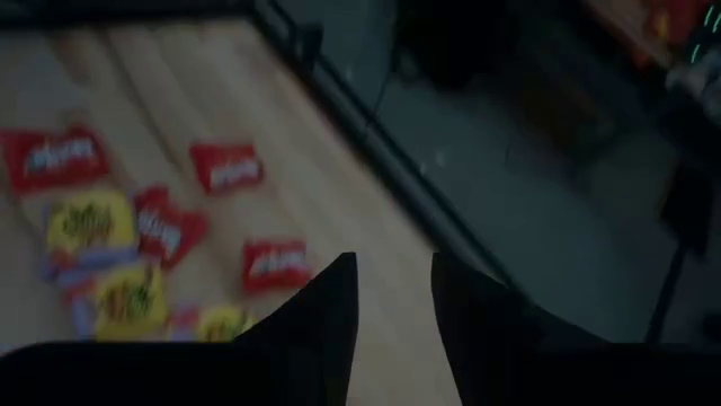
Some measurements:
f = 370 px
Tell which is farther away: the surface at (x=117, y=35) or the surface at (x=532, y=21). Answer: surface at (x=532, y=21)
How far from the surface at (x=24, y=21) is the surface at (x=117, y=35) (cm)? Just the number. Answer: 9
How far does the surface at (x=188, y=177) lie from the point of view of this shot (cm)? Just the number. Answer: 43
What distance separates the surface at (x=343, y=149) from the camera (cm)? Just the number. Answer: 56
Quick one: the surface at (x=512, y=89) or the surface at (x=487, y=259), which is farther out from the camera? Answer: surface at (x=512, y=89)
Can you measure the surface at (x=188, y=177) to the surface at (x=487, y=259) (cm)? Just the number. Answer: 162
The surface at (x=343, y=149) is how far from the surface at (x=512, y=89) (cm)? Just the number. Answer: 259
